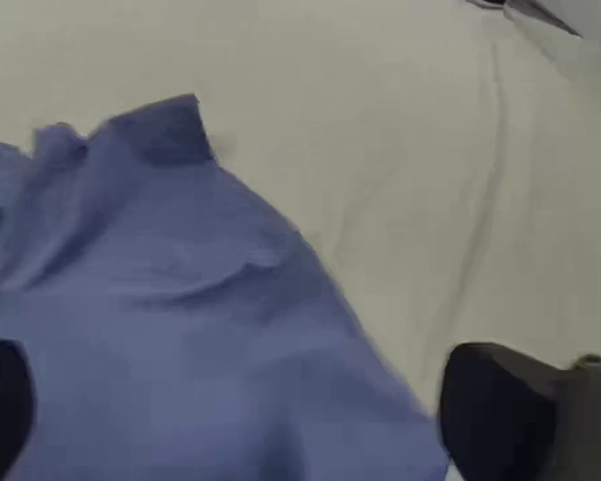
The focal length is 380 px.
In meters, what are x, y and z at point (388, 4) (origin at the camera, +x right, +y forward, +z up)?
(0.162, 0.536, 0.380)

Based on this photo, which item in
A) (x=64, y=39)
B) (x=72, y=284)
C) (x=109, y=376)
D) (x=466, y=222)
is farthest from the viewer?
(x=64, y=39)

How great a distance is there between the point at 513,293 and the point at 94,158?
316 millimetres

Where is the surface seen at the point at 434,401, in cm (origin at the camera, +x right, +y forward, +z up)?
(7.6, 19.6, -9.1)

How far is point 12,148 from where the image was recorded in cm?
25.2

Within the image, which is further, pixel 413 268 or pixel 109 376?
pixel 413 268

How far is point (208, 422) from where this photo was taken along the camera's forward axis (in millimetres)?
166

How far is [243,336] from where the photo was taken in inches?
7.91

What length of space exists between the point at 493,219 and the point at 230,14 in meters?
0.426

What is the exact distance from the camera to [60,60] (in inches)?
13.94

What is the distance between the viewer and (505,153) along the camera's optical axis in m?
0.324

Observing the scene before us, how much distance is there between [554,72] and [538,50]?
76mm

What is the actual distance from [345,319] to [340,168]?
0.125 m

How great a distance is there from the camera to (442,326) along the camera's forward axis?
222mm

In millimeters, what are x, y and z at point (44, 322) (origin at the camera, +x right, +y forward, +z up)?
(-143, 183, -54)

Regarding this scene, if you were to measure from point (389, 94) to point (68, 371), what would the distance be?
359 millimetres

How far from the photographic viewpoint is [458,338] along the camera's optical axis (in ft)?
0.715

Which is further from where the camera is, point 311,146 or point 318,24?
point 318,24

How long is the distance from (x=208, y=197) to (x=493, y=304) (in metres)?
0.207

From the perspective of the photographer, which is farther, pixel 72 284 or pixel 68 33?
pixel 68 33

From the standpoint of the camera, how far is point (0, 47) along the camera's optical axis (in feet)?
1.221

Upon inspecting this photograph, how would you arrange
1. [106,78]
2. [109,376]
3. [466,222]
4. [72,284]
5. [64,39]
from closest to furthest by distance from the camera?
1. [109,376]
2. [72,284]
3. [466,222]
4. [106,78]
5. [64,39]

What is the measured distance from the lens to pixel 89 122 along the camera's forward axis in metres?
0.292
